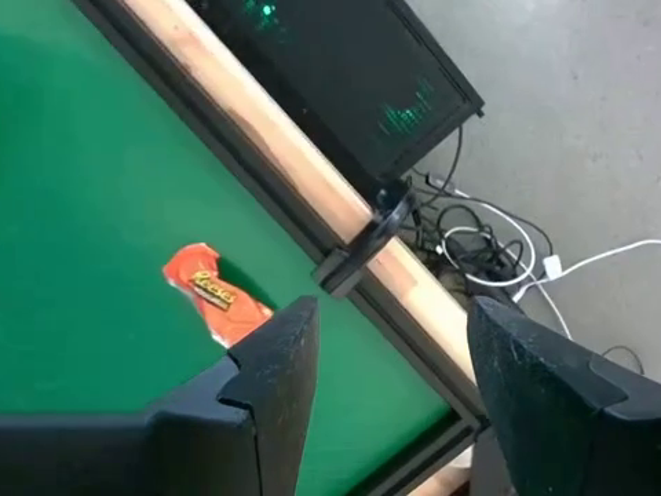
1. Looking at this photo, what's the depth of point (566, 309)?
111cm
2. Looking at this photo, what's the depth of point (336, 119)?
62cm
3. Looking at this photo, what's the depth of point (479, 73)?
104cm
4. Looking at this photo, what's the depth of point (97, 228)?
31cm
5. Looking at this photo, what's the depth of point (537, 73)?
103cm
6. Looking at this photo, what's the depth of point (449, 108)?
61cm
